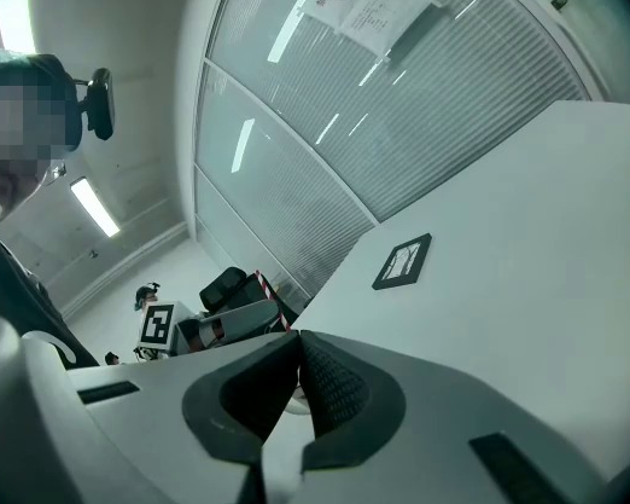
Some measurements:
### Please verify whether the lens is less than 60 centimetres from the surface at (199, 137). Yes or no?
no

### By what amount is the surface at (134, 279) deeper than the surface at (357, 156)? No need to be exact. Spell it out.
one hundred seventy-five centimetres

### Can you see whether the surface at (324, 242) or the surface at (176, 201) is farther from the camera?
the surface at (176, 201)

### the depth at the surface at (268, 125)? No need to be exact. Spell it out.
ninety-two centimetres

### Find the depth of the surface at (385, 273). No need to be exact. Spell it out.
forty-three centimetres

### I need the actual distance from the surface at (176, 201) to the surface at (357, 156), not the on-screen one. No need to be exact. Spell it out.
three hundred twenty-two centimetres

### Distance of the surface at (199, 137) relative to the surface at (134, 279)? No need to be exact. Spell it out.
three hundred eleven centimetres

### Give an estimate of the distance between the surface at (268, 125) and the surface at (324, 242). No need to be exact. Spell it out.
eighty-three centimetres

